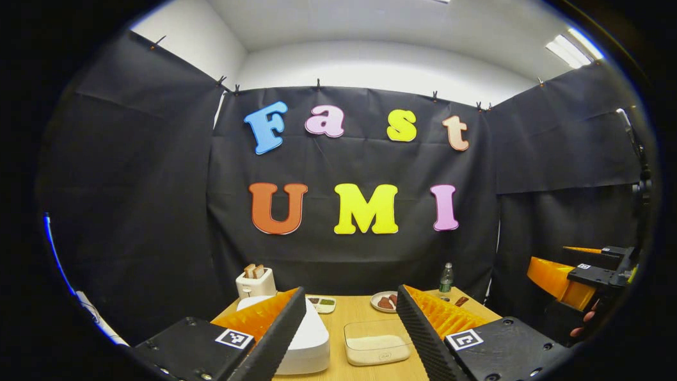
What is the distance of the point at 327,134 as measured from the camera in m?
1.093

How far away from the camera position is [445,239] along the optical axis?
990 mm

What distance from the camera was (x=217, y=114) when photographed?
3.399 feet

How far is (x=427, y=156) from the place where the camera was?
1.053m

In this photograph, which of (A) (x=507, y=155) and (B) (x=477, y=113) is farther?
(B) (x=477, y=113)

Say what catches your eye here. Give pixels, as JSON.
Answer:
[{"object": "closed rice cooker", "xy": [304, 342]}]

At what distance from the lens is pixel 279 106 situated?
1.094 meters

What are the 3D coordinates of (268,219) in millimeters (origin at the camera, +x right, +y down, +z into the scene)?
(-373, 169, 1027)

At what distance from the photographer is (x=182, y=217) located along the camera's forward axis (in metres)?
0.780

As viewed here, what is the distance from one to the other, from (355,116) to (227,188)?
854mm

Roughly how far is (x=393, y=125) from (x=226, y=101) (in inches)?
42.42

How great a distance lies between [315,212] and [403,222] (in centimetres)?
47.4

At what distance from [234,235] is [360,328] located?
83.2cm

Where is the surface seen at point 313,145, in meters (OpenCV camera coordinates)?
(-0.141, -0.282, 1.090)

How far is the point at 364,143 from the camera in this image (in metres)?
1.090

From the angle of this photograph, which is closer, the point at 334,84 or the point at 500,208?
the point at 500,208

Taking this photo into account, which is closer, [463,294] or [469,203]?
[463,294]

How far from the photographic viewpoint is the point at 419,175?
1052 millimetres
